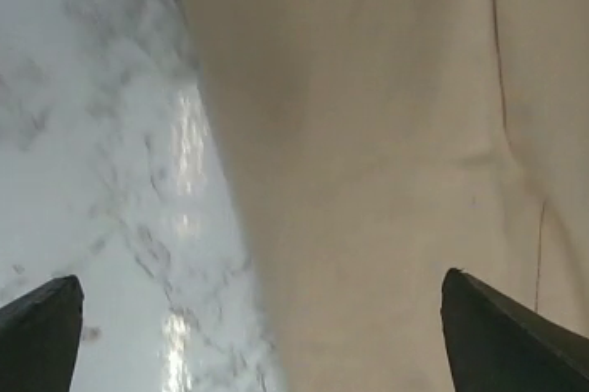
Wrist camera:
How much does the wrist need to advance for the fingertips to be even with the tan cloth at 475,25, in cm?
10.4
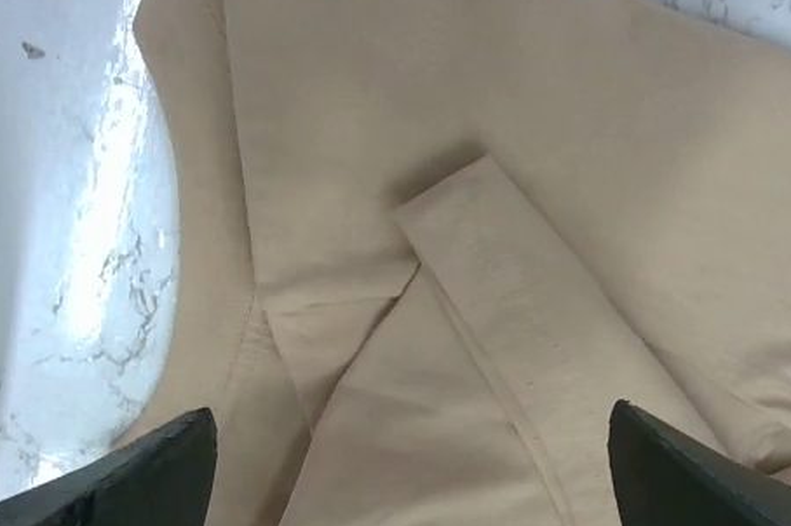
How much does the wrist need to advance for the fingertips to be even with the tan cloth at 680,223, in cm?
10.1
